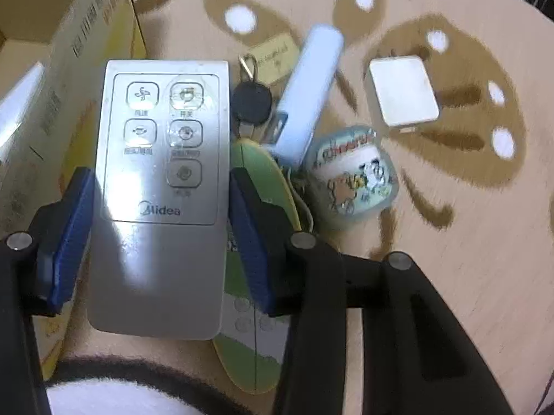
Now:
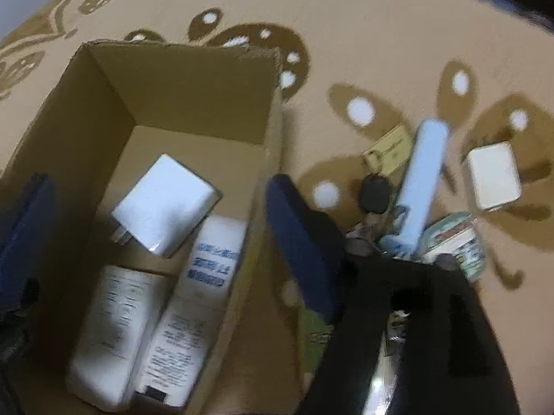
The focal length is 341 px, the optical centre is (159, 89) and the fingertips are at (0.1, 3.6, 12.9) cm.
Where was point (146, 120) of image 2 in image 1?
[16, 33]
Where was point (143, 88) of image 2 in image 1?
out of view
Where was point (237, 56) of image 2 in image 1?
out of view
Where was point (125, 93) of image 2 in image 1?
out of view
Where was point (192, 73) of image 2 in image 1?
out of view
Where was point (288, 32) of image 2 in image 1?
out of view
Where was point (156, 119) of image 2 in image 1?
[25, 31]
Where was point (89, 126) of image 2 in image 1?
out of view
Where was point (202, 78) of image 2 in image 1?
out of view
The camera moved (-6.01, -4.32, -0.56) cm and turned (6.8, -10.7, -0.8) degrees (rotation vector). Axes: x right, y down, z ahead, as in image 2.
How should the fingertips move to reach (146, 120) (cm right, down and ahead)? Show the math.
Same point in image 1: (16, 33)
Lens distortion: too large to triangulate
Estimated depth ~ 30.5 cm
Right of the camera = (x - centre x) * depth / focal length = (146 - 159) * 30.5 / 341 = -1.2 cm
Down from the camera = (y - centre y) * depth / focal length = (120 - 89) * 30.5 / 341 = 2.8 cm
From the fingertips = (right, down, depth) - fingertips = (-1.2, 2.8, 30.5) - (0.1, 3.6, 12.9) = (-1.3, -0.8, 17.6) cm
Between the fingers? no
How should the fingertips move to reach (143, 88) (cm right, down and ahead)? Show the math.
Same point in image 1: out of view, so can't triangulate
Estimated depth ~ 26.4 cm
Right of the camera = (x - centre x) * depth / focal length = (143 - 159) * 26.4 / 341 = -1.2 cm
Down from the camera = (y - centre y) * depth / focal length = (88 - 89) * 26.4 / 341 = -0.1 cm
From the fingertips = (right, down, depth) - fingertips = (-1.2, -0.1, 26.4) - (0.1, 3.6, 12.9) = (-1.3, -3.7, 13.5) cm
Between the fingers? no
